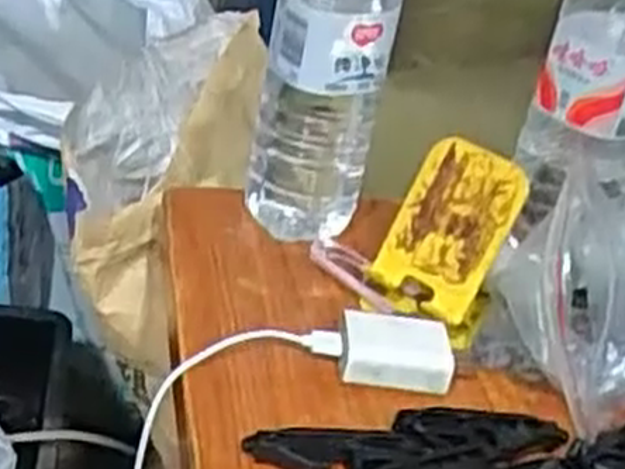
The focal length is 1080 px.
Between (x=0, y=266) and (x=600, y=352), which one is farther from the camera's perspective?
(x=0, y=266)

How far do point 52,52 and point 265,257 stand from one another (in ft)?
1.792

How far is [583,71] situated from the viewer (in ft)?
1.954

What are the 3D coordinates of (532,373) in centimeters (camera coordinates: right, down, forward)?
(11.0, 7.1, 58.1)

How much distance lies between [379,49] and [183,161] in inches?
14.43

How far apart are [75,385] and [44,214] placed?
21.8 centimetres

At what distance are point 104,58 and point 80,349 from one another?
0.321m

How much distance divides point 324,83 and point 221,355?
0.534 feet

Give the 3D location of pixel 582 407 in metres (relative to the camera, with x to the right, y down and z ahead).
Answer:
(0.127, 0.083, 0.553)

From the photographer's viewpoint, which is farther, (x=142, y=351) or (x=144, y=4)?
(x=144, y=4)

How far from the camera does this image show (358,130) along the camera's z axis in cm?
63.9

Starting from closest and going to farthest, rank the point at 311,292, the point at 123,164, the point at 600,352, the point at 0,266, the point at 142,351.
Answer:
the point at 600,352 → the point at 311,292 → the point at 142,351 → the point at 123,164 → the point at 0,266

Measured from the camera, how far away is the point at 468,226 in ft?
1.934

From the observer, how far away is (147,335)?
2.415 feet

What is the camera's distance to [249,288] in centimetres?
61.6

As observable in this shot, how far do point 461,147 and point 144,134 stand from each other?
0.394 metres

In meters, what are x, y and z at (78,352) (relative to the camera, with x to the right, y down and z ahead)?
(-0.256, 0.129, 1.164)

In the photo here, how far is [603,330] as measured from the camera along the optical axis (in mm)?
539

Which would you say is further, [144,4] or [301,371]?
[144,4]

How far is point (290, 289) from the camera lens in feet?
2.066

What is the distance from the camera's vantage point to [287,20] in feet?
1.965

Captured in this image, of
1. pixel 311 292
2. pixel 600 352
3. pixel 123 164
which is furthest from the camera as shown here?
pixel 123 164

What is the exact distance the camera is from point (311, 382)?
55.7 cm
